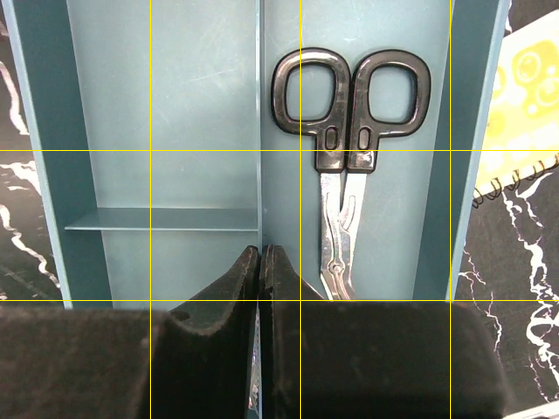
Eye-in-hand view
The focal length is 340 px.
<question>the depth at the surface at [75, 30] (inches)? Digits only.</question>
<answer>4.9</answer>
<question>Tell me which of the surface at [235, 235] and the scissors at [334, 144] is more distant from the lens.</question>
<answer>surface at [235, 235]</answer>
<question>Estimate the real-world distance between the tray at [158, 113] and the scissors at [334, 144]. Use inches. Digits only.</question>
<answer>2.9</answer>
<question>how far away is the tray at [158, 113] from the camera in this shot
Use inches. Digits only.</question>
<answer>5.4</answer>
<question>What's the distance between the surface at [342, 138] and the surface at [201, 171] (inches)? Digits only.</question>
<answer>2.4</answer>
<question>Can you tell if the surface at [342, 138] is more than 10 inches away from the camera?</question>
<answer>No</answer>
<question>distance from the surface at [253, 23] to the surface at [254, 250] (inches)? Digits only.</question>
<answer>3.4</answer>
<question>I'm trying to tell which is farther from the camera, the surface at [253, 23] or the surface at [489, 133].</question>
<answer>surface at [489, 133]</answer>
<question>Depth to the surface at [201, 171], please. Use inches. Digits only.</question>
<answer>5.8</answer>
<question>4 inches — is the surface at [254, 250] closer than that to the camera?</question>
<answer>No</answer>
